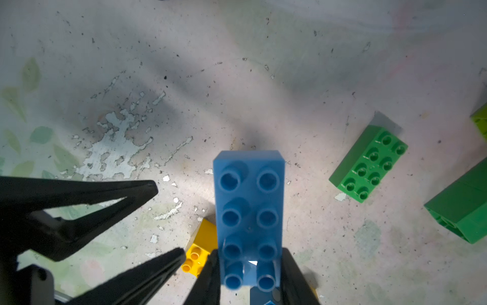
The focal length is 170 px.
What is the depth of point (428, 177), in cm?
18.5
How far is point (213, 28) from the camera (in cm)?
15.3
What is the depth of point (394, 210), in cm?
19.5
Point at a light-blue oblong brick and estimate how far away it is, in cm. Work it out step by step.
Position in the image: (248, 201)
Edge pixels: (216, 227), (282, 227)
Size in pixels = 282 - 216 = 66 px
Physical size: about 3.2 cm
Distance = focal length * physical size / size in pixels = 170 * 3.2 / 66 = 8.2 cm
